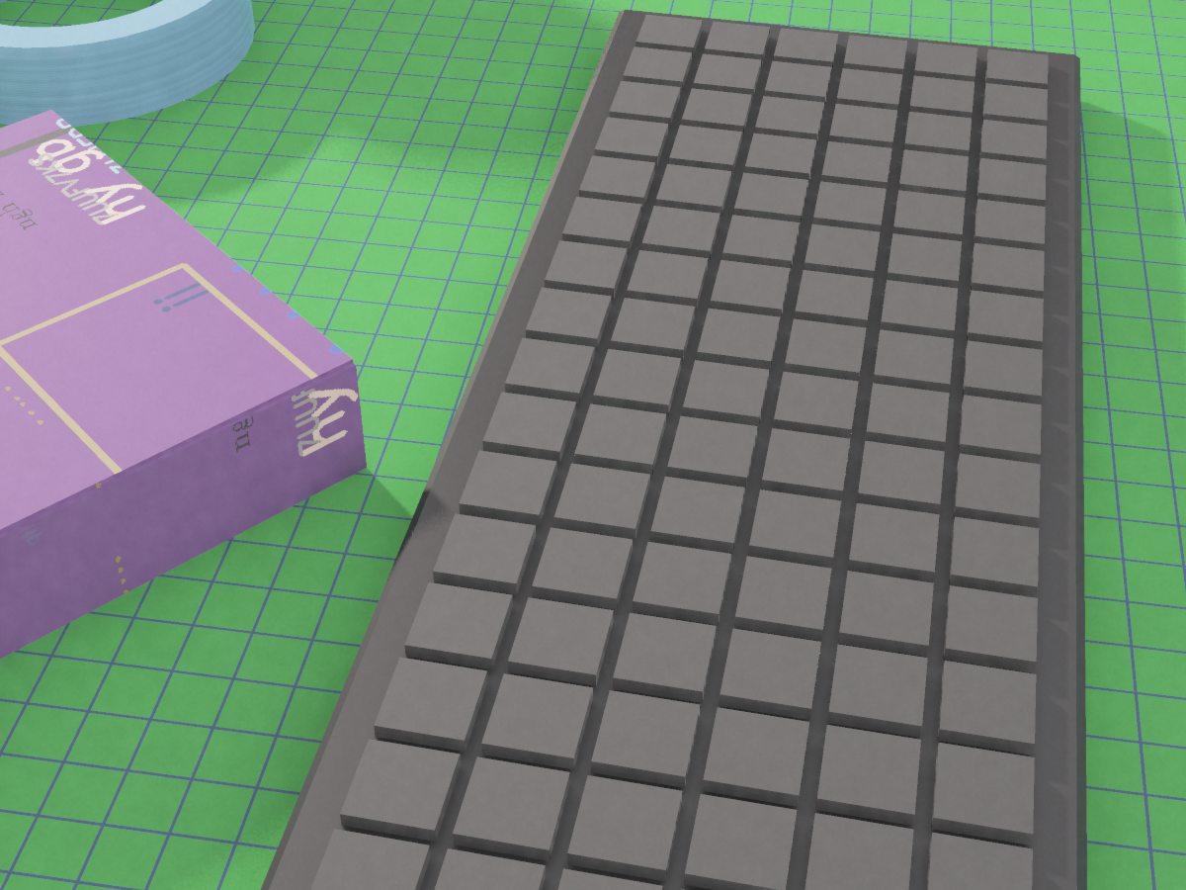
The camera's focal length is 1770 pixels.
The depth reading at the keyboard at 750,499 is 14 inches.
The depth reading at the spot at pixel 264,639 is 13 inches.
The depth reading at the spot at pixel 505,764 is 12 inches.
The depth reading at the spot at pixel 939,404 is 15 inches.
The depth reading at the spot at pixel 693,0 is 21 inches.
